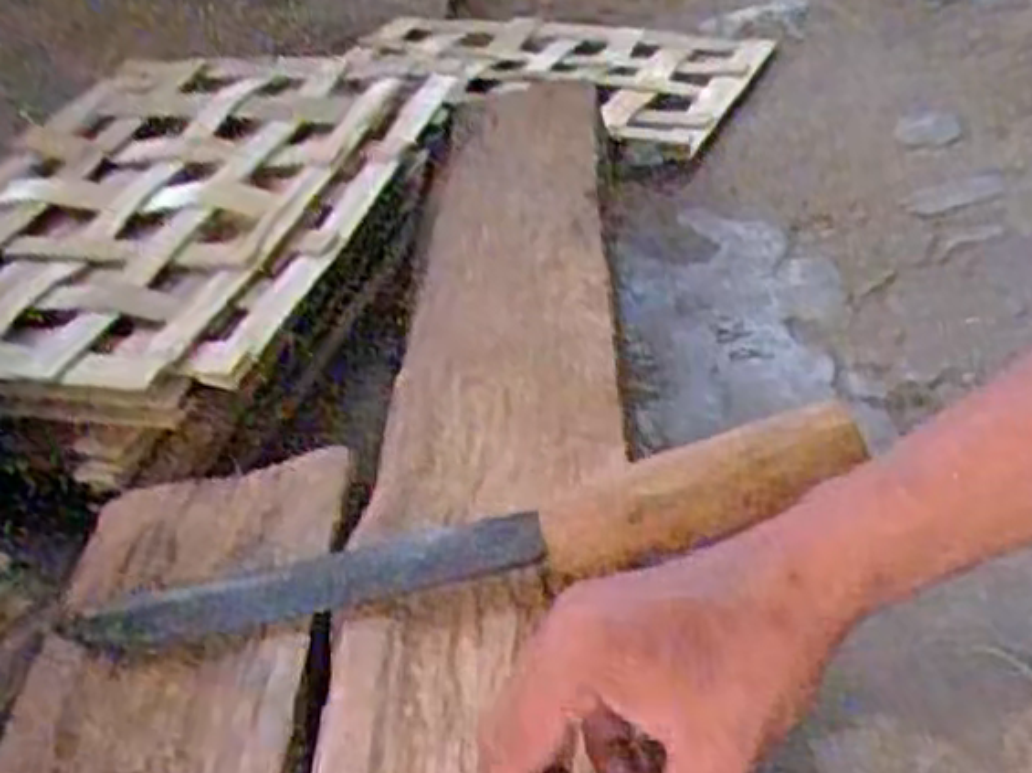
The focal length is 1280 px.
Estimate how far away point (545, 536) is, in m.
0.502
